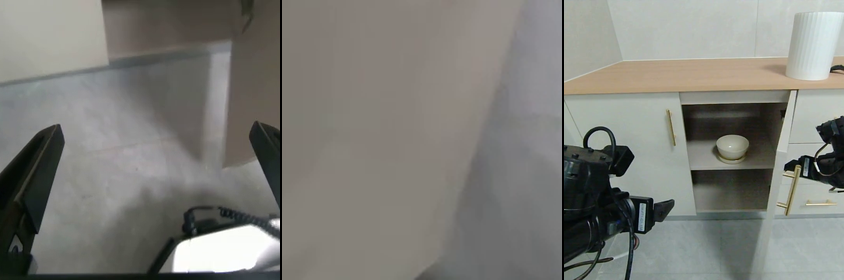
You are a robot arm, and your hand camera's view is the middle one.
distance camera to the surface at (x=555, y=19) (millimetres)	696
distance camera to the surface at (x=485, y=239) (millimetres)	729
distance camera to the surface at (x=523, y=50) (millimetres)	718
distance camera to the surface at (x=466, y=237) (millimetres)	736
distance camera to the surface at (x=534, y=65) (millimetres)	713
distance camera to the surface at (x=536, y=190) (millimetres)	717
